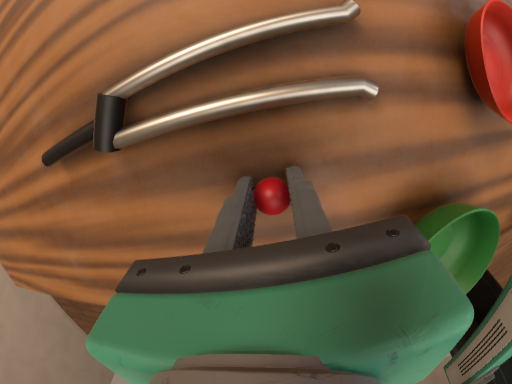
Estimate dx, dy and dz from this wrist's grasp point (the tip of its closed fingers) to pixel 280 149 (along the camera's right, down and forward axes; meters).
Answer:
(0.006, -0.027, -0.011)

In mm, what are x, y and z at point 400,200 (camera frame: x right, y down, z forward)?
(138, 8, 184)

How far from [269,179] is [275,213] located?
0.084ft

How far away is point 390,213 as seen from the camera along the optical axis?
191 millimetres

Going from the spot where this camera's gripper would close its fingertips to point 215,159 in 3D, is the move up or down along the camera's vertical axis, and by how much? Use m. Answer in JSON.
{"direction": "up", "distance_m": 0.021}

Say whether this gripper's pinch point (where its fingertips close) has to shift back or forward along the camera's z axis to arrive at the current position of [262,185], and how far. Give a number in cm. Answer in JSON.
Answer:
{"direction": "back", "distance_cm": 2.0}

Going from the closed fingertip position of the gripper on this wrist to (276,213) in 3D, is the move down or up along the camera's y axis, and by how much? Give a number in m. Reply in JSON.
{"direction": "down", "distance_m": 0.022}

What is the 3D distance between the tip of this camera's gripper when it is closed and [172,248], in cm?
12.8

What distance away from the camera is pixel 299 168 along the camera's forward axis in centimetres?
17.0

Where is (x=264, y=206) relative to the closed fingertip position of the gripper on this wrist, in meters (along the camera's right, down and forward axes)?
(-0.007, 0.016, -0.022)

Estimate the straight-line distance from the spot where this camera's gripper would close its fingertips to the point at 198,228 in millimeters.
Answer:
83

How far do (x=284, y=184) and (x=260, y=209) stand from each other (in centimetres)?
2.6

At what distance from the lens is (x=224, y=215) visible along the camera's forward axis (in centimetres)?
12.8

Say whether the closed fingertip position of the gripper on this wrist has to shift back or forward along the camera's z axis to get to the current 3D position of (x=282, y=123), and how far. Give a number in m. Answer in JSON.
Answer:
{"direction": "back", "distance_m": 0.020}

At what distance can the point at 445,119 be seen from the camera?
0.485 ft

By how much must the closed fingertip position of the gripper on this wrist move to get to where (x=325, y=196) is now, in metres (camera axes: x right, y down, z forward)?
(0.047, 0.010, 0.003)

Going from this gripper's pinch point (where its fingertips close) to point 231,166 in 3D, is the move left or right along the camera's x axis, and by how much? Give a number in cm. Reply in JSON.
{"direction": "left", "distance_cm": 3.3}

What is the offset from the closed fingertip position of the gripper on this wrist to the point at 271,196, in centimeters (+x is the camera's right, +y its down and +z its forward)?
(-0.2, 0.9, -2.6)

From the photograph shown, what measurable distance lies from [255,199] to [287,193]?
0.079 feet

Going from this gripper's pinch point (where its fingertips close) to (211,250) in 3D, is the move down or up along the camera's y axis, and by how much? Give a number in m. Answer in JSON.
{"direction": "down", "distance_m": 0.032}
